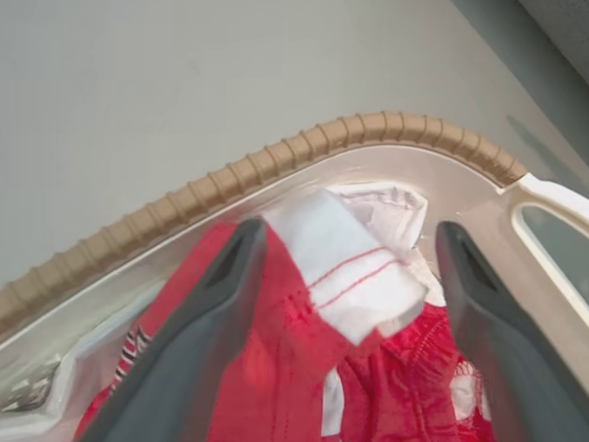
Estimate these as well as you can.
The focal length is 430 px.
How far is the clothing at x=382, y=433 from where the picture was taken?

17.4 cm.

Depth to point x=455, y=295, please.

8.7 cm.

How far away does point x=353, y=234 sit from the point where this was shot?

10.5 cm.

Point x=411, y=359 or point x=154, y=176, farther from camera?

Point x=154, y=176.

